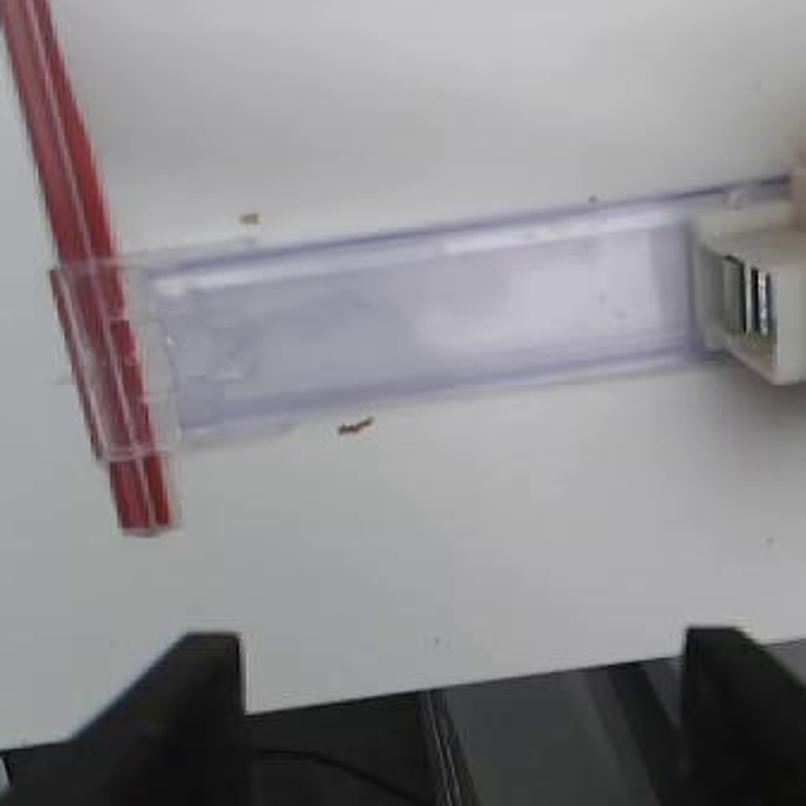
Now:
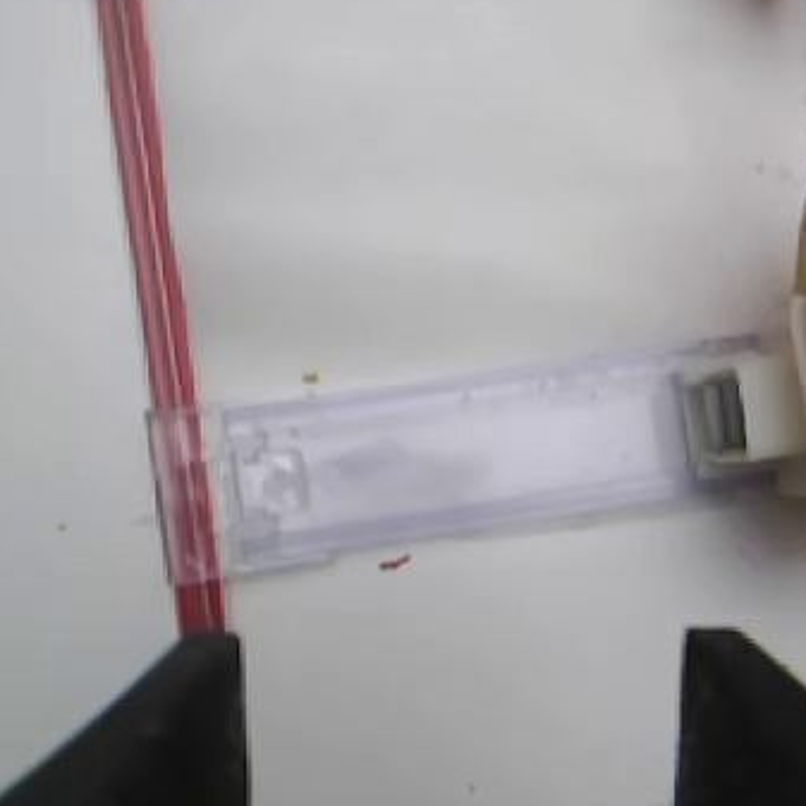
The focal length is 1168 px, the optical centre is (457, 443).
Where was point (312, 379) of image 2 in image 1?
[251, 220]
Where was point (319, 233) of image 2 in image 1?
[252, 34]
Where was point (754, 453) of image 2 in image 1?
[781, 373]
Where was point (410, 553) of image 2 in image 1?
[373, 416]
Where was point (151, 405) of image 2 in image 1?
[57, 258]
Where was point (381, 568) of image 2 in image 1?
[340, 431]
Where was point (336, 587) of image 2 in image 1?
[290, 457]
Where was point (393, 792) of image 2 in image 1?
[358, 655]
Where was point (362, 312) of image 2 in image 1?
[311, 140]
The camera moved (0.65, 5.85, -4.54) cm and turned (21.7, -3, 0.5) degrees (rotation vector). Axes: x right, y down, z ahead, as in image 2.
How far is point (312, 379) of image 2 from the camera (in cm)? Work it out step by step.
Same point in image 1: (251, 220)
Lens distortion: small
With the camera's turn undone = (251, 220) rotated by (-21.7, 3, -0.5) degrees = (314, 669)
Disparity in y = 669 - 379 = 290 px
Pixels from centre = 669 - 443 = 226 px
Depth = (focal length * move down - pixels from centre * move ahead) / disparity = (1168 * 5.85 - 226 * (-4.54)) / 290 = (6832.8 - (-1026.04)) / 290 = 7858.84 / 290 = 27.1 cm
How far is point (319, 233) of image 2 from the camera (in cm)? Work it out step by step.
Same point in image 1: (252, 34)
Lens distortion: small
With the camera's turn undone = (252, 34) rotated by (-21.7, 3, -0.5) degrees = (323, 495)
Disparity in y = 495 - 233 = 262 px
Pixels from centre = 495 - 443 = 52 px
Depth = (focal length * move down - pixels from centre * move ahead) / disparity = (1168 * 5.85 - 52 * (-4.54)) / 262 = (6832.8 - (-236.08)) / 262 = 7068.88 / 262 = 27.0 cm
